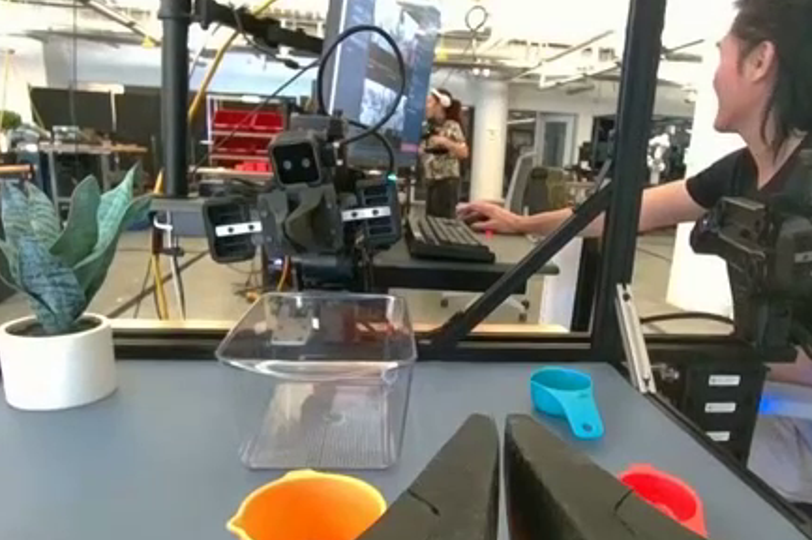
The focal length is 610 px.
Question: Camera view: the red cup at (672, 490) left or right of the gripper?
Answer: right

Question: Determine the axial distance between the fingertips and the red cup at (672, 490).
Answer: 28.3 centimetres

